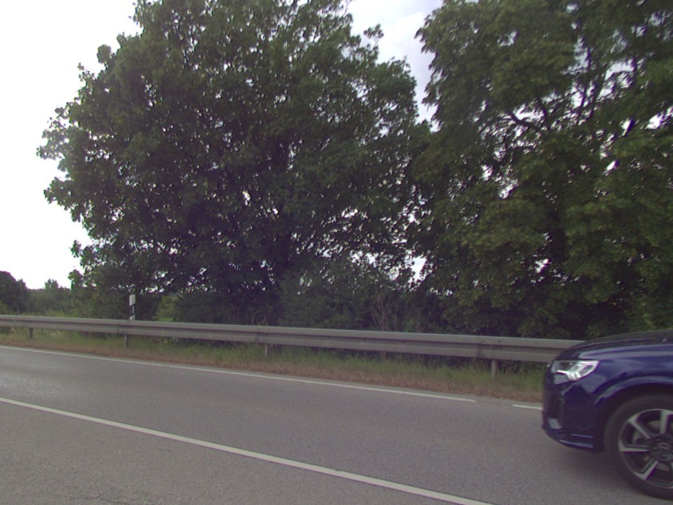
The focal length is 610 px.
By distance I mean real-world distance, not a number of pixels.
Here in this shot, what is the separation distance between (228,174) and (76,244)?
5643mm

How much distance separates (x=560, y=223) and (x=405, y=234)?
6031 millimetres

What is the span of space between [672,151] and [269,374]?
25.4 ft

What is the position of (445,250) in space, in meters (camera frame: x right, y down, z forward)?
(2.31, -0.05, 13.99)

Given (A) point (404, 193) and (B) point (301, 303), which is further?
(A) point (404, 193)

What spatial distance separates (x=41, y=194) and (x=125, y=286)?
132 inches

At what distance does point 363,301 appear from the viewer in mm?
12468

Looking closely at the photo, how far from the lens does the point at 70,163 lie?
48.4 ft

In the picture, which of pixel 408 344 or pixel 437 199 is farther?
pixel 437 199

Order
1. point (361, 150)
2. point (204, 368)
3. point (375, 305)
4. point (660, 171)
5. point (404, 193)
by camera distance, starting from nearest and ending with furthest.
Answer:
point (204, 368) → point (660, 171) → point (375, 305) → point (361, 150) → point (404, 193)

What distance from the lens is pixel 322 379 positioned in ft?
31.1

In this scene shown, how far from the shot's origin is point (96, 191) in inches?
580

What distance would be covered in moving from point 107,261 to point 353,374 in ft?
38.9

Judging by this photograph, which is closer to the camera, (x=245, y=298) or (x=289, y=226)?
(x=289, y=226)

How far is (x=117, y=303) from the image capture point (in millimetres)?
15807

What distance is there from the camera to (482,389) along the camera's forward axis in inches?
335

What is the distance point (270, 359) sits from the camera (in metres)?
10.7

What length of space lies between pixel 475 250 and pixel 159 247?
8667 mm

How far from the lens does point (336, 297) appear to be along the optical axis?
507 inches

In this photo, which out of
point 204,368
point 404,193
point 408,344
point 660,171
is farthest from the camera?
point 404,193

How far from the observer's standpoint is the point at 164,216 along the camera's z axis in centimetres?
1512

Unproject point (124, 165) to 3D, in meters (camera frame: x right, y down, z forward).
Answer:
(-5.09, -2.06, 14.16)

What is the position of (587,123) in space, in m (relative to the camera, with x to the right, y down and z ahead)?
(4.57, -2.33, 12.51)
